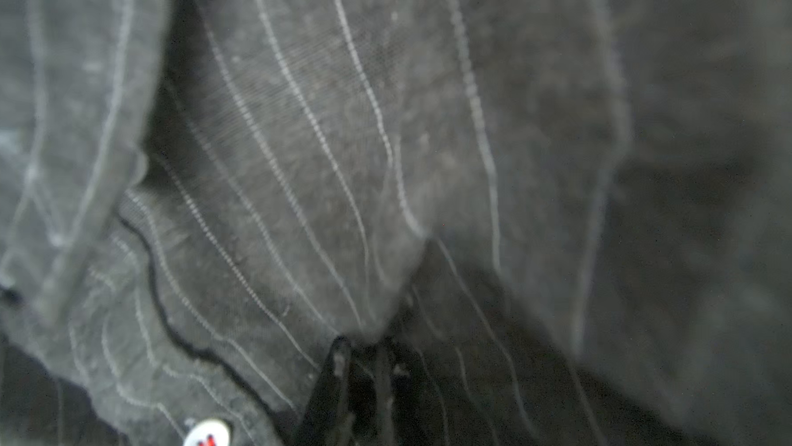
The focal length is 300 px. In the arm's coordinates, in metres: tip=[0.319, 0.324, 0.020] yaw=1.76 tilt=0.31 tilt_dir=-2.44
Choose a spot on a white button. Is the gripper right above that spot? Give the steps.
White button: at (217, 430)
Spot straight below the gripper: (357, 344)
Gap right in the picture ~ -0.053 m
Gap up in the picture ~ -0.040 m
Picture right, in the arm's axes = (cos(yaw), sin(yaw)) = (cos(1.76), sin(1.76)) = (-0.188, 0.982)
Picture up, in the arm's axes = (-sin(yaw), cos(yaw)) = (-0.982, -0.188)
Move = gap right * picture right + gap up * picture up = -0.053 * (-0.188, 0.982) + (-0.040) * (-0.982, -0.188) = (0.049, -0.045) m
New position = tip + move = (0.319, 0.324) + (0.049, -0.045) = (0.368, 0.279) m
Length of the move = sqrt(0.049**2 + (-0.045)**2) = 0.067 m
Lined up (within 0.02 m)? 0.067 >= 0.02, so no
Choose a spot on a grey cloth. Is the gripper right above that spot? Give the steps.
Grey cloth: at (241, 165)
Spot straight below the gripper: (357, 344)
Gap right in the picture ~ -0.030 m
Gap up in the picture ~ 0.056 m
Picture right, in the arm's axes = (cos(yaw), sin(yaw)) = (cos(1.76), sin(1.76)) = (-0.188, 0.982)
Picture up, in the arm's axes = (-sin(yaw), cos(yaw)) = (-0.982, -0.188)
Move = gap right * picture right + gap up * picture up = -0.030 * (-0.188, 0.982) + 0.056 * (-0.982, -0.188) = (-0.049, -0.040) m
New position = tip + move = (0.319, 0.324) + (-0.049, -0.040) = (0.270, 0.284) m
Length of the move = sqrt((-0.049)**2 + (-0.040)**2) = 0.063 m
Lined up (within 0.02 m)? 0.063 >= 0.02, so no
